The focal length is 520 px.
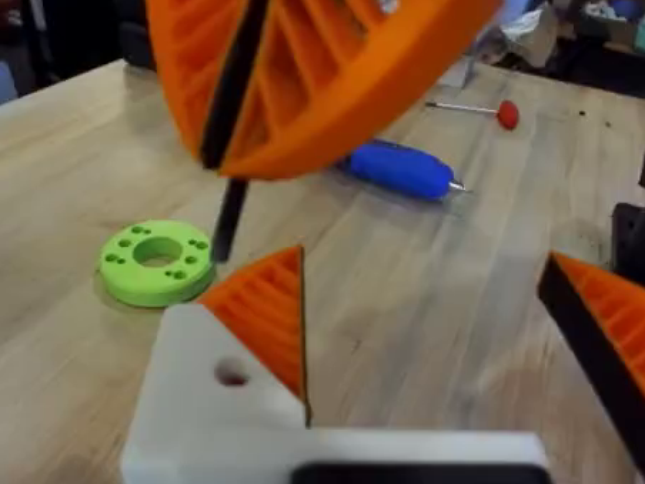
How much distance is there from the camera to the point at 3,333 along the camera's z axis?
35.0 cm

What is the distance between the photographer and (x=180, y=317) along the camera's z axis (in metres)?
0.119

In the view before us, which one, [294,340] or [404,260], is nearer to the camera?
[294,340]

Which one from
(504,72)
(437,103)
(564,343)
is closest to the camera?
(564,343)

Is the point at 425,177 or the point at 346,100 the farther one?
the point at 425,177

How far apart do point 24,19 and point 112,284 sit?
2.385 m

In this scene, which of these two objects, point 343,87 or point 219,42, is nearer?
point 343,87

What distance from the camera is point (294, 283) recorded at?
0.141 meters

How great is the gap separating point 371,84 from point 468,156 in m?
0.557

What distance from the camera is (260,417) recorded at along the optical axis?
11.3 cm

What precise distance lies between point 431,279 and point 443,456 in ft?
1.216

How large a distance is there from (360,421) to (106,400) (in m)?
0.159

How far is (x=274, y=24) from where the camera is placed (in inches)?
4.69

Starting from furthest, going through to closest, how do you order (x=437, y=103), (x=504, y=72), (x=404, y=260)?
(x=504, y=72) → (x=437, y=103) → (x=404, y=260)

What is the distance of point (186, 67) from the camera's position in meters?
0.135

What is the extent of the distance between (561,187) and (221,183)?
0.376 metres

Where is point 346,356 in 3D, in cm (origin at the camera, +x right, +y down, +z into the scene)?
(1.6, 8.1, 36.7)

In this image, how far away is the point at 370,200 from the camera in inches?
21.00

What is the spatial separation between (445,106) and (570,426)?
1.703 ft

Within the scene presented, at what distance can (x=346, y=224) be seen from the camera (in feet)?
1.629

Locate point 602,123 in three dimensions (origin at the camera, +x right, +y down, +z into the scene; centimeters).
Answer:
(39.6, -16.8, 75.4)

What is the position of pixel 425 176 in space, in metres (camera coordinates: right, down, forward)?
(0.101, -0.064, 0.516)

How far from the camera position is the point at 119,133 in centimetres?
59.6
